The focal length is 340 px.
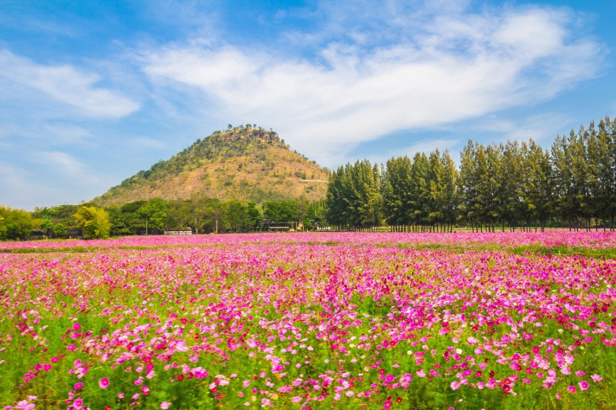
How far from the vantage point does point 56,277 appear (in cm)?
1035

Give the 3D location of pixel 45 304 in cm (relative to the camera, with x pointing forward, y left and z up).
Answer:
(728, 567, -216)

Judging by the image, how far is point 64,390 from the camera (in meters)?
3.92

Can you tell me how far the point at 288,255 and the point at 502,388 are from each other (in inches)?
439

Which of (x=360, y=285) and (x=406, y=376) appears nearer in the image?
(x=406, y=376)

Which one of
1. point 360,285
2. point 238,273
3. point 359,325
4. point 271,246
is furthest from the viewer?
point 271,246

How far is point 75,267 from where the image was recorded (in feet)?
39.3

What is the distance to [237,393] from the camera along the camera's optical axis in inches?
144

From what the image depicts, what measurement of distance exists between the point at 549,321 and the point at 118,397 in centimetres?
639

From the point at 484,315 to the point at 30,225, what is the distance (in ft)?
241

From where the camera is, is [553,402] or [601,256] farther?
[601,256]

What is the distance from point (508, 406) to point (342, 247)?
1559 centimetres

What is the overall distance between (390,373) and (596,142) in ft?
166

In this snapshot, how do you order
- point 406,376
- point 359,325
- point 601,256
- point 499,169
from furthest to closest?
1. point 499,169
2. point 601,256
3. point 359,325
4. point 406,376

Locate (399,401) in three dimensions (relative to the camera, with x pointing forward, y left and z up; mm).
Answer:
(3576, -975, -2094)

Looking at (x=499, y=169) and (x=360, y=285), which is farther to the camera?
(x=499, y=169)

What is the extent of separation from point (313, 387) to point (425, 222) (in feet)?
183

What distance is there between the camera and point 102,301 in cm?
769

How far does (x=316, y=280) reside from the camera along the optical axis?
9000 mm

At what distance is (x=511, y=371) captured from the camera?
14.2 ft

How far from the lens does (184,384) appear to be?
3830 mm

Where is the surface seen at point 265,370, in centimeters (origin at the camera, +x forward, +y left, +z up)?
(430, 54, -212)

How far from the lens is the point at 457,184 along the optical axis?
171ft
